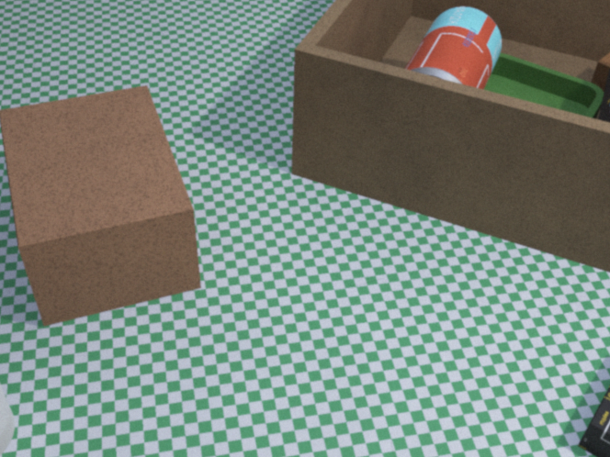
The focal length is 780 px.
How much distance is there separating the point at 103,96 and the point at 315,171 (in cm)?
17.6

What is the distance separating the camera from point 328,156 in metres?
0.625

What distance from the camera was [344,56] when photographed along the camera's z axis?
0.566 metres

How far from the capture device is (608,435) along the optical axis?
459 mm

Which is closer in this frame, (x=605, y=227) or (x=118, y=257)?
(x=118, y=257)

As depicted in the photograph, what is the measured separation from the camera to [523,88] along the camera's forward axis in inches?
29.32

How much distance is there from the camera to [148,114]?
22.68 inches

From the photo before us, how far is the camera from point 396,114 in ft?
1.874

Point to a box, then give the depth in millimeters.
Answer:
[97,204], 507 millimeters

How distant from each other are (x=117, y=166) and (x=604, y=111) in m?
0.382

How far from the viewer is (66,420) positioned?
0.484 meters

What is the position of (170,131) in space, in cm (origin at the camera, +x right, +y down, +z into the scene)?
(-11.8, -8.5, 69.0)

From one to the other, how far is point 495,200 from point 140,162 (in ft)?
0.857

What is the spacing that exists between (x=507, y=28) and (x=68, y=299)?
0.526m

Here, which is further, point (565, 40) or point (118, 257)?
point (565, 40)

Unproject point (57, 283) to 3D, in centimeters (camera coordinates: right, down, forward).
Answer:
(-16.0, 3.5, 51.1)

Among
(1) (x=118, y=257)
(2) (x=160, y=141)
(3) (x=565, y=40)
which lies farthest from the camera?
(3) (x=565, y=40)

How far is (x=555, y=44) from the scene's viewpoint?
2.607ft
